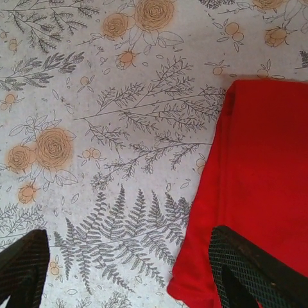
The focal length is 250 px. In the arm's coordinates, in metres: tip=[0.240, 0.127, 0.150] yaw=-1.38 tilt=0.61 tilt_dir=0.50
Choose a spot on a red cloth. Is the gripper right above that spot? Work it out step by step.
Red cloth: pixel (277, 186)
Spot straight below the gripper: (159, 207)
Offset right in the image ≈ 0.096 m
Offset up in the image ≈ 0.017 m
Image right, in the arm's axes = (cos(yaw), sin(yaw)) = (cos(-1.38), sin(-1.38)) = (0.190, -0.982)
Image up, in the arm's axes = (-sin(yaw), cos(yaw)) = (0.982, 0.190)
Move = offset right × image right + offset up × image up = 0.096 × (0.190, -0.982) + 0.017 × (0.982, 0.190) = (0.035, -0.091) m
Target = tip + move = (0.240, 0.127) + (0.035, -0.091) = (0.275, 0.036) m
Length of the move = √(0.035² + (-0.091)²) = 0.097 m
Lined up (within 0.02 m)? 0.097 ≥ 0.02, so no
